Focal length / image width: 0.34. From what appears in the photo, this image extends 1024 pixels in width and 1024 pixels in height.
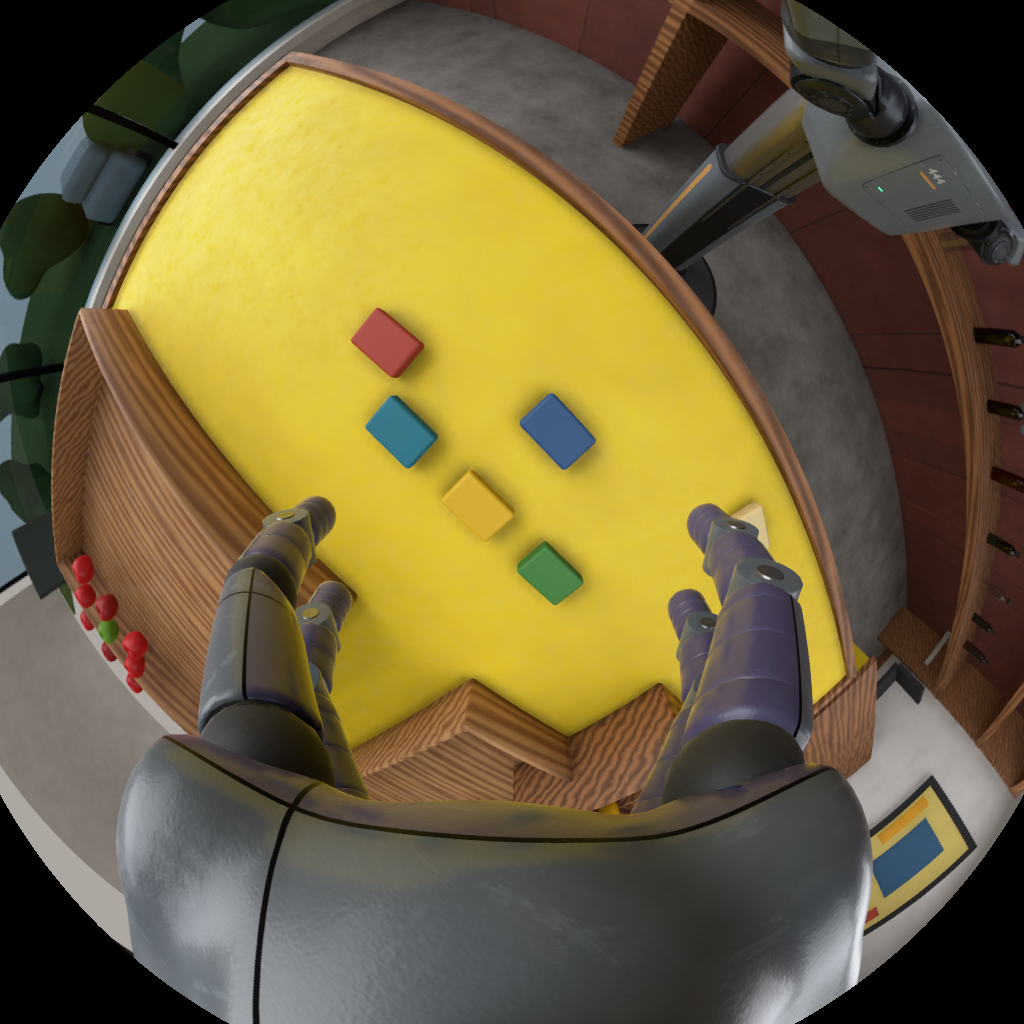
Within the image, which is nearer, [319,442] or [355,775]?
[355,775]

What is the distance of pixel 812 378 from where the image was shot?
149.0 cm

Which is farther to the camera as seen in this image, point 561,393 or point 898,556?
point 898,556

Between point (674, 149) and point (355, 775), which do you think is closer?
point (355, 775)

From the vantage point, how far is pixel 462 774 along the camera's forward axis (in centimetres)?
107.8

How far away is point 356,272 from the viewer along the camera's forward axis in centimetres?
57.7

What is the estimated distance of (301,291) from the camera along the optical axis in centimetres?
58.4

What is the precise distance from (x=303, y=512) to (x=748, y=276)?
7.409 feet

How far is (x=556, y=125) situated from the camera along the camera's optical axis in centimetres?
107.3

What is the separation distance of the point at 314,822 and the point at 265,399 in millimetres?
907

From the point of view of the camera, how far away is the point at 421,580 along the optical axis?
2.645 ft

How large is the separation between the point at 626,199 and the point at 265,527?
208.5 cm

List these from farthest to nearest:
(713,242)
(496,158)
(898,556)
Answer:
1. (898,556)
2. (713,242)
3. (496,158)

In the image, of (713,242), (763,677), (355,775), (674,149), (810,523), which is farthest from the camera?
(674,149)

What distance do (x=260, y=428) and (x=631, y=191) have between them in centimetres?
198.5

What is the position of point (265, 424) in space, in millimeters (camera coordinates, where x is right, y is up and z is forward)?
(-591, 210, 685)

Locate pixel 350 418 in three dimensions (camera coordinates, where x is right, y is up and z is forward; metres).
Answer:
(-0.346, 0.200, 0.684)

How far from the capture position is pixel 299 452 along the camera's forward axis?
708 millimetres

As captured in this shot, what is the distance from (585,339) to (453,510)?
0.43 meters

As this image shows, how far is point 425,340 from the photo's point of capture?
2.073 ft

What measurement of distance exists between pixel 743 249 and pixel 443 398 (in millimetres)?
1986

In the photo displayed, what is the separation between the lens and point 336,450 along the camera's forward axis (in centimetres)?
70.7

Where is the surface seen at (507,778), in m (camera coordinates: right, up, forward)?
(-0.017, -1.018, 1.080)
